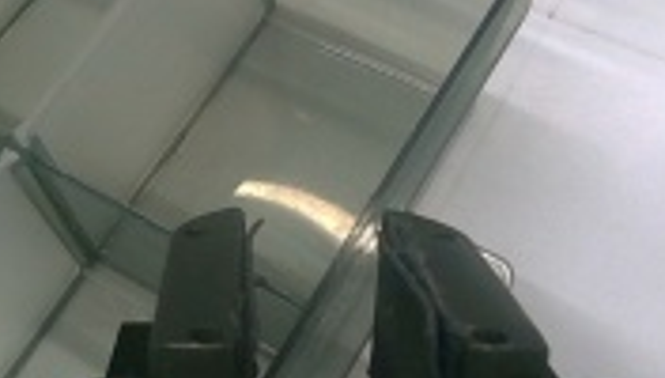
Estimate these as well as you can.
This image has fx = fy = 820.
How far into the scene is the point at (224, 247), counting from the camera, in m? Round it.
0.09 m.
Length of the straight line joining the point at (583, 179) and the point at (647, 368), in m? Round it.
0.04 m.
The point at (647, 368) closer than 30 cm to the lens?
Yes.
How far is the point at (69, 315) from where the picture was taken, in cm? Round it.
14 cm.
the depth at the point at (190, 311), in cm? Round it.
8 cm.
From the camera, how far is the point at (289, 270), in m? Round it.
0.15 m.
